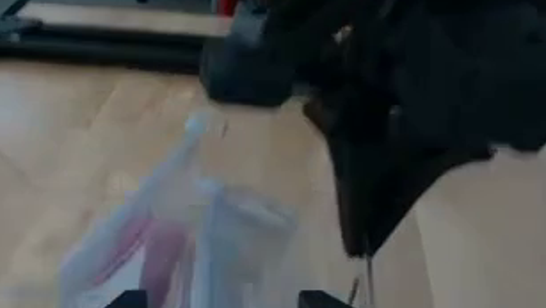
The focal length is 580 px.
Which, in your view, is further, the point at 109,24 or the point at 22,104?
the point at 109,24

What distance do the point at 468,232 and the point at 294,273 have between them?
154mm

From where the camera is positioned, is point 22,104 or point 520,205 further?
point 22,104

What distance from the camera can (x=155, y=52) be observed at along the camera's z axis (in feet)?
2.208

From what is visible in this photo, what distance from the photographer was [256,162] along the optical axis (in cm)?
53.3

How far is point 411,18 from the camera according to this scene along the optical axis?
0.795 feet

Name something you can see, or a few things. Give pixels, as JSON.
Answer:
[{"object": "clear plastic bag", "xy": [203, 248]}, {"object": "bandage", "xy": [139, 255]}]

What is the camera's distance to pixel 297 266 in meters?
0.428

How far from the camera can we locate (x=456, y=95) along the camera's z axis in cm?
22.3

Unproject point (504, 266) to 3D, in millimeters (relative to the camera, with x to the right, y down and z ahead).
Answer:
(169, 84, 455)

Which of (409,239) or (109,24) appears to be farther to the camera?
(109,24)

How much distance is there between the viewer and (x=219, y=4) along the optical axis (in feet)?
6.709

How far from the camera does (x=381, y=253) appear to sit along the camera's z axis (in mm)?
452

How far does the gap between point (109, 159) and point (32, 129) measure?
0.097 metres

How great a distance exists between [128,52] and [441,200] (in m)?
0.379

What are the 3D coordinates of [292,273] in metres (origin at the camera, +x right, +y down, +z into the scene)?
(0.014, 0.087, 0.420)

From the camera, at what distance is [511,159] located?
583 millimetres

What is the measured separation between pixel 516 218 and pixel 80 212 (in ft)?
1.171
